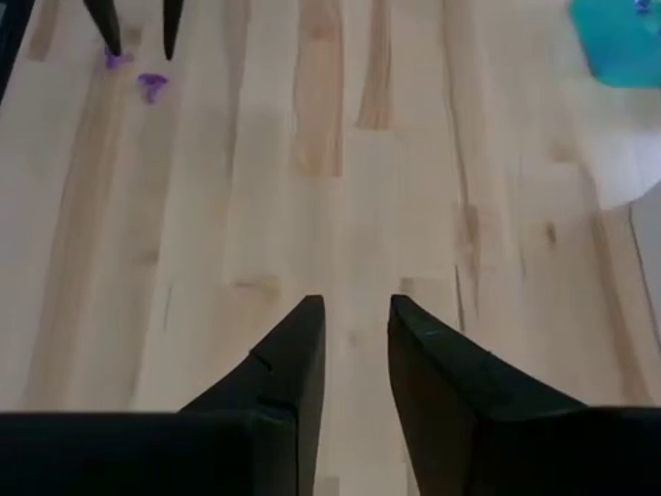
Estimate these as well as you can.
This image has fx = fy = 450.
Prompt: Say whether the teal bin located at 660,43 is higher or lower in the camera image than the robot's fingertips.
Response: higher

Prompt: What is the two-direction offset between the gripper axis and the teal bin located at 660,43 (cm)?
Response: right 26.6, then up 8.3

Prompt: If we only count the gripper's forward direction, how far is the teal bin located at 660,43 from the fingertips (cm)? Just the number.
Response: 30.4

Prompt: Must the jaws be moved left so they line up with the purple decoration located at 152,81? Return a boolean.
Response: true

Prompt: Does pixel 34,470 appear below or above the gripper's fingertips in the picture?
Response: below

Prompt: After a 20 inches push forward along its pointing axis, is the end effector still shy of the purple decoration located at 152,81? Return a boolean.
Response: false

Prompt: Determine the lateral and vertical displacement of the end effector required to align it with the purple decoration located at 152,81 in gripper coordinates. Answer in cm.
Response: left 15.3, then up 5.3

